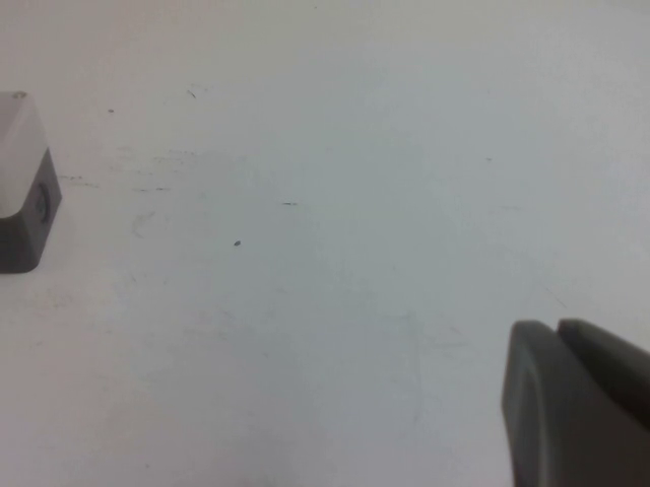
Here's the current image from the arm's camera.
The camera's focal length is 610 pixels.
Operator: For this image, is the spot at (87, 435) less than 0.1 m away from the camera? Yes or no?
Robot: no
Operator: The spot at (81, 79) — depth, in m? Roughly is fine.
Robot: 0.48 m
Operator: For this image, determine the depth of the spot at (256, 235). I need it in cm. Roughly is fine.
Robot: 34 cm
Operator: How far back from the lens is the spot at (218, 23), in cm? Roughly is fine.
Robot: 57 cm
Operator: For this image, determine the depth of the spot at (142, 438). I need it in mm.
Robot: 247 mm
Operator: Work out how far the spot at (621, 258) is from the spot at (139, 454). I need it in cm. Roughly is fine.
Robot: 26 cm
